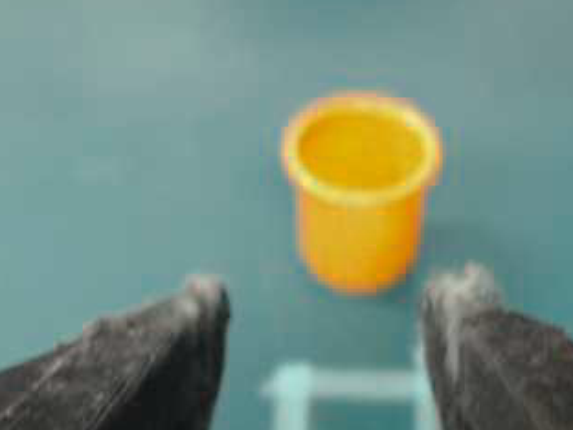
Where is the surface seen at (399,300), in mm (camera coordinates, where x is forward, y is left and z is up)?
(480, -46, -35)

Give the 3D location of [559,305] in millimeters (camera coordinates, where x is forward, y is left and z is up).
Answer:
(479, -111, -37)

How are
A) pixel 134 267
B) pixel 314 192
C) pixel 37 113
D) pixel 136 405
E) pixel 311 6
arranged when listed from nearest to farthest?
pixel 136 405 < pixel 314 192 < pixel 134 267 < pixel 37 113 < pixel 311 6

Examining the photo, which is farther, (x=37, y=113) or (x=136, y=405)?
(x=37, y=113)

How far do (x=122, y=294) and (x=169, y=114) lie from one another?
4.20 inches

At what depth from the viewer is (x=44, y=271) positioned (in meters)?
0.487

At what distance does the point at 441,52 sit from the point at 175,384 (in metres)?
0.482

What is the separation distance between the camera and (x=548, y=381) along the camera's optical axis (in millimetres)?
114

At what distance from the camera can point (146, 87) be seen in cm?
56.3

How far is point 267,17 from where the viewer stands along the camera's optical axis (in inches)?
23.65

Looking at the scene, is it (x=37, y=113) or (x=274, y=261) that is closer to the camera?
(x=274, y=261)

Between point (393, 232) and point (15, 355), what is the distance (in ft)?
0.497

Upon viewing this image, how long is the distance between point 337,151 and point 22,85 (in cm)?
17.4

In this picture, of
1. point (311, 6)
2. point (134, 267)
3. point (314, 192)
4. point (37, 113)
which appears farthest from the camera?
point (311, 6)

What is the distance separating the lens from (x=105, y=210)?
509 mm

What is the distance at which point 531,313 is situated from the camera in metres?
0.477

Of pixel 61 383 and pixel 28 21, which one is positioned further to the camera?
pixel 28 21

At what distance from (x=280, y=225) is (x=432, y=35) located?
0.483 ft

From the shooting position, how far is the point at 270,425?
44.8cm

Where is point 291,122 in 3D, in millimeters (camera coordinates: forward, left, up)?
(548, -2, 42)

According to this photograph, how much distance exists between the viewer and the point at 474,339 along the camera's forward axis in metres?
0.138

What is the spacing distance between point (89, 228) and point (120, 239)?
1.5cm

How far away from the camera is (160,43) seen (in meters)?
0.586
